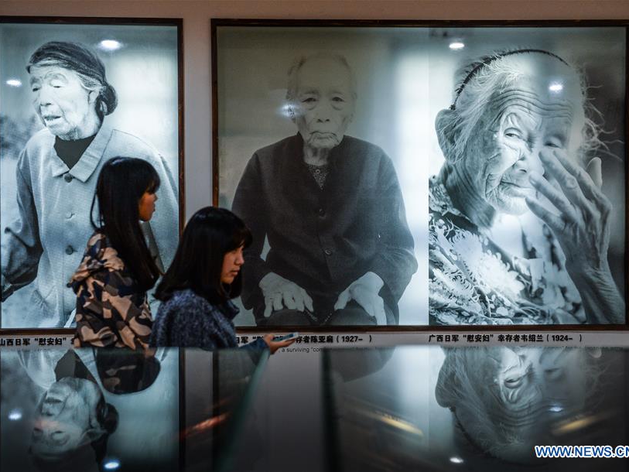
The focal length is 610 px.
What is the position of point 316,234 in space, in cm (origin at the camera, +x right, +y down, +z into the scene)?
(1, -1, 333)

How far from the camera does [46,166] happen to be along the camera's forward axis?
324 centimetres

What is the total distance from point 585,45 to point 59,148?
2.90m

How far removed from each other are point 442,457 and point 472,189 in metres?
2.85

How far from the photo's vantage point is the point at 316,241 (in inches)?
131

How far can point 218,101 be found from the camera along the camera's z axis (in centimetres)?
326

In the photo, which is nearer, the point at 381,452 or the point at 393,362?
the point at 381,452

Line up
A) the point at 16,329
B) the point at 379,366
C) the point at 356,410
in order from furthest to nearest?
the point at 16,329 > the point at 379,366 > the point at 356,410

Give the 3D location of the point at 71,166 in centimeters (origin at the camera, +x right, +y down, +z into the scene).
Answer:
(-130, -37, 326)

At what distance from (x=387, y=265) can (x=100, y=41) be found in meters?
1.95

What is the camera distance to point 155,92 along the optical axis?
10.7 feet

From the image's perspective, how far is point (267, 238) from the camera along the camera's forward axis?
3318 millimetres

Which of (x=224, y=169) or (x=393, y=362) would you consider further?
(x=224, y=169)

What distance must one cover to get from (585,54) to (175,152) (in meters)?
2.29

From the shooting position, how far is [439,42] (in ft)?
10.9

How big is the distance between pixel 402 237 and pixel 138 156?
1.49 m

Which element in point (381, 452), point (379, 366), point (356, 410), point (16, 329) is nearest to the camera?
point (381, 452)

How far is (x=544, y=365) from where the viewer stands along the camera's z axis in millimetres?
1237

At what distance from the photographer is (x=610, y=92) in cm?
337

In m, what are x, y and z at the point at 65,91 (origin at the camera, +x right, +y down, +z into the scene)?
(-1.33, -0.77, 3.25)

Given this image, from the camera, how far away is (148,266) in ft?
5.89

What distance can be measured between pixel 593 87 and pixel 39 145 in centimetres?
300

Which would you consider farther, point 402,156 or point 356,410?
point 402,156
